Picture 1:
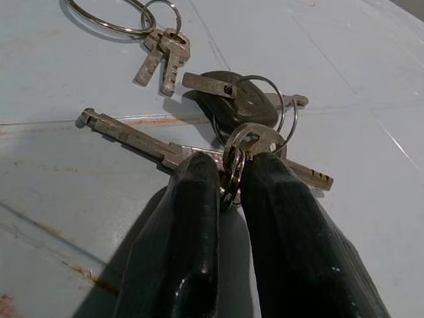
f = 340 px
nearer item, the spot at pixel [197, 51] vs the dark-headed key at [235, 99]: dark-headed key at [235, 99]
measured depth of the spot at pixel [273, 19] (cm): 24.0
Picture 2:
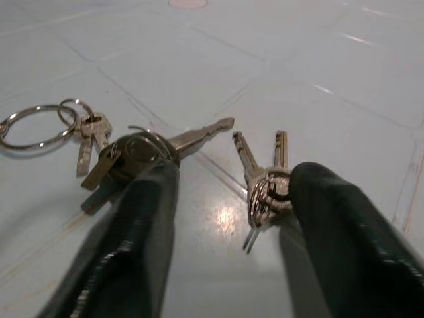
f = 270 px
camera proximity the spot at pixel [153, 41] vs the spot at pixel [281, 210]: spot at pixel [281, 210]
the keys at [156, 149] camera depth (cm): 11.6
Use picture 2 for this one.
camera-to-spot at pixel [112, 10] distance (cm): 27.7
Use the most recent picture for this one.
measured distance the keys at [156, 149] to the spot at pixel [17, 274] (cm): 6.7
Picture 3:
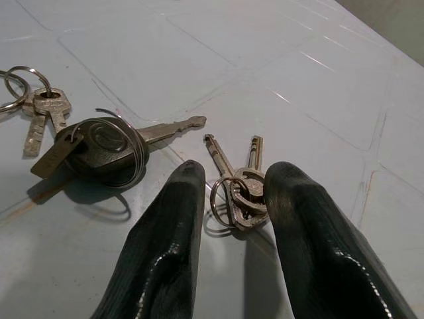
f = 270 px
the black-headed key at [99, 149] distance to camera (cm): 10.3
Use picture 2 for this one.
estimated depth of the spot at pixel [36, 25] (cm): 24.7
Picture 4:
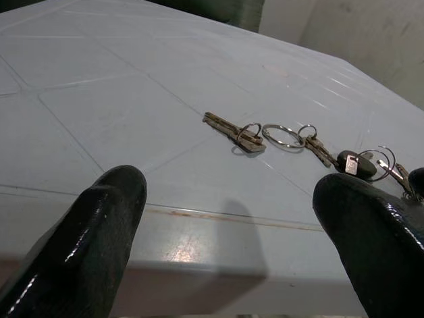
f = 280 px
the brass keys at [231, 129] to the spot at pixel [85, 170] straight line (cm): 12.2
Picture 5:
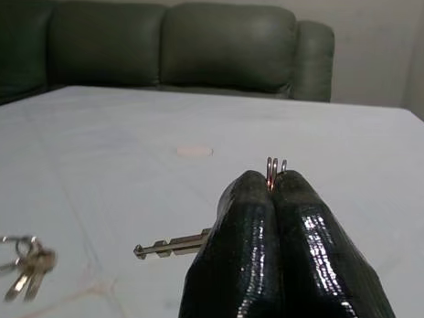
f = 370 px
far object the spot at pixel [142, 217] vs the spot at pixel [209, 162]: spot at pixel [209, 162]
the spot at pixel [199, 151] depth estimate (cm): 46.8
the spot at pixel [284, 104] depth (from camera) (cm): 78.5
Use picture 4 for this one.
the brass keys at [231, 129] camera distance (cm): 22.7
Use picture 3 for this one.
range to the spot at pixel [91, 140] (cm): 10.4
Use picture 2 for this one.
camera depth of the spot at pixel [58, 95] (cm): 16.5
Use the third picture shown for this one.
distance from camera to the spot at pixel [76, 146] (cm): 10.2
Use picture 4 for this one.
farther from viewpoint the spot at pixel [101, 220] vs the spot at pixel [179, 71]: spot at pixel [179, 71]
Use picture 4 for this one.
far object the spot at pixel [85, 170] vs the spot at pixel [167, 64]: spot at pixel [167, 64]
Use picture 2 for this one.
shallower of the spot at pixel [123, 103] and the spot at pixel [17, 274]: spot at pixel [17, 274]
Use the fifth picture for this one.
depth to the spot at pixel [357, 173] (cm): 41.0
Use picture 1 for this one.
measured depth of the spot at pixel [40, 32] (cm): 12.7
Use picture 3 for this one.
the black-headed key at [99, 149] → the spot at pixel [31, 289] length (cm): 4.9
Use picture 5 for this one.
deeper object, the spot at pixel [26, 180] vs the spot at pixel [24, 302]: spot at pixel [26, 180]
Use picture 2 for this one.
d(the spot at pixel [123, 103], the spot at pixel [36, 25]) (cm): 16.3
